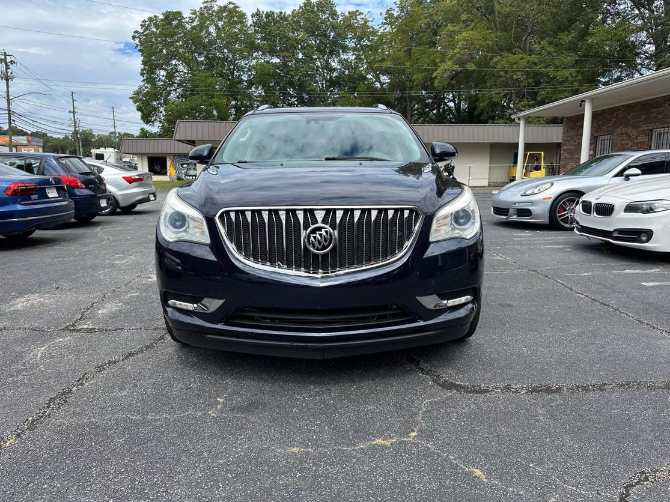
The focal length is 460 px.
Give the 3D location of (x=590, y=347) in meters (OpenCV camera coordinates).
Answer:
(1.76, 0.67, 3.19)

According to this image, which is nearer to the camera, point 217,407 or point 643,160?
point 217,407

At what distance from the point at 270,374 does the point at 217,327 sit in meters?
0.49

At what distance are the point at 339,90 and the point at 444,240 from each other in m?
49.0

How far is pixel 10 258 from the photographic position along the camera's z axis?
6465 mm

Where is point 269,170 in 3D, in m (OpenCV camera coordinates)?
(-0.42, -0.51, 2.96)

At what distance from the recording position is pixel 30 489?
182 cm

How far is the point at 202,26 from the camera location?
46.9m

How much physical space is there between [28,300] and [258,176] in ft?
9.99

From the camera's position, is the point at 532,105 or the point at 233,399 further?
the point at 532,105

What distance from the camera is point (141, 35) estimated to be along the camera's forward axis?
46.3 m

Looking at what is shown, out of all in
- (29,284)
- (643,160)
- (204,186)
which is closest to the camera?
(204,186)

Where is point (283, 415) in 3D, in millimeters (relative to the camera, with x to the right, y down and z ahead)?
(-262, 834, 2354)

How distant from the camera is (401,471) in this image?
1.93m

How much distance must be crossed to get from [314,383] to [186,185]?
1.55 metres

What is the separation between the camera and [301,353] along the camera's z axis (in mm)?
2455

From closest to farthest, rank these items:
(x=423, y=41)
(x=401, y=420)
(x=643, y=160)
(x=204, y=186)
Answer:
(x=401, y=420) → (x=204, y=186) → (x=643, y=160) → (x=423, y=41)

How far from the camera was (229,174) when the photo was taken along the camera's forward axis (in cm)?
296

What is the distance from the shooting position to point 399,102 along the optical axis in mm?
44062

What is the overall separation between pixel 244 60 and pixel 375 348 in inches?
2028

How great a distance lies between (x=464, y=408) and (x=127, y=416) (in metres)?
1.73

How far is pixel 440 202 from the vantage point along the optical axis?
2.63m

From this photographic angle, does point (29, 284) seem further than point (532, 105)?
No
